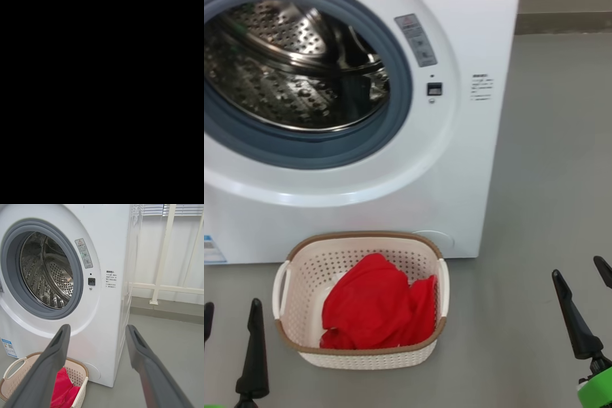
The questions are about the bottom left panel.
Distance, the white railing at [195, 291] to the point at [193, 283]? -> 7.8 cm.
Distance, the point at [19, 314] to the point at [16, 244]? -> 28.7 cm.
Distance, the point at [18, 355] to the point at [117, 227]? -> 76.5 cm.
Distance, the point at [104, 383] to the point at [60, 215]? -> 64.5 cm.
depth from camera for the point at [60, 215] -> 40.2 cm.
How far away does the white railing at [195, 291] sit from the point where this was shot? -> 126.1 cm.
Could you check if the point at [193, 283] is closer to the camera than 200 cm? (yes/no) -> Yes.
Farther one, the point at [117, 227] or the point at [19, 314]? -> The point at [19, 314].
